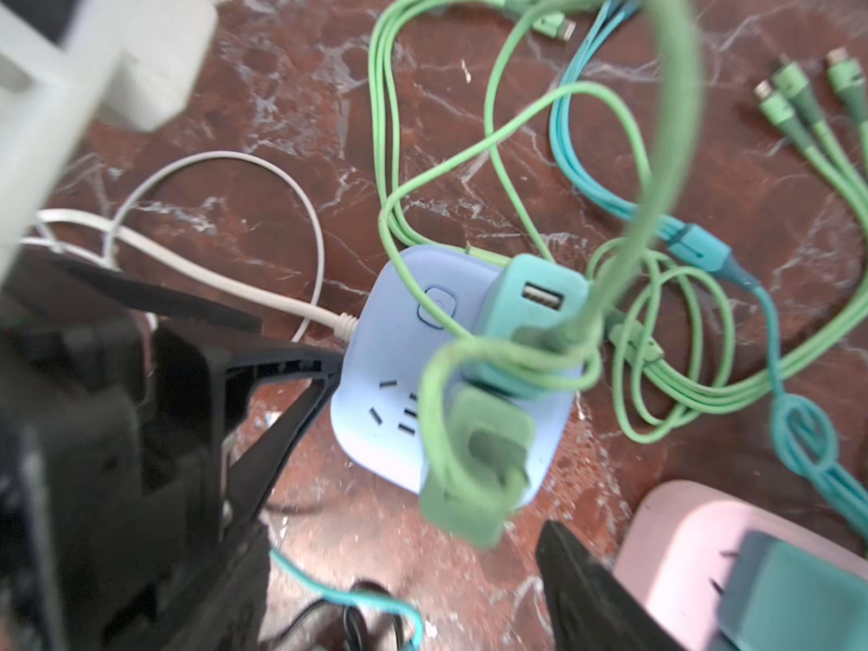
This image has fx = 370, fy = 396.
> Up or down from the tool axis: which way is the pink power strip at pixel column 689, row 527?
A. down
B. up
A
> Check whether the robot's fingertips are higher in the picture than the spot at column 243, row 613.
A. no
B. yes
B
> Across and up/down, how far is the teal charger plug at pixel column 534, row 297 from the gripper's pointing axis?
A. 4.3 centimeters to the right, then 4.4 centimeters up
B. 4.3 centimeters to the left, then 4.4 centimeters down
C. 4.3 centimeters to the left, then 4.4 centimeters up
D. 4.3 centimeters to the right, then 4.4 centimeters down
A
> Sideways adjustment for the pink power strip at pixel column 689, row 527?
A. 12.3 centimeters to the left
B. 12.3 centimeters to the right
B
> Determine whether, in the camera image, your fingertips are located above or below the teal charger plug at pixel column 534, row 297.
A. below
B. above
A
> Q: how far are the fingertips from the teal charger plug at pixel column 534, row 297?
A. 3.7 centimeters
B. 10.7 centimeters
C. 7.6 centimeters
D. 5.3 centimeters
C
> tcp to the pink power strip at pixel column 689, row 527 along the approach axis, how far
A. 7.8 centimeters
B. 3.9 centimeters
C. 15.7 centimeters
B
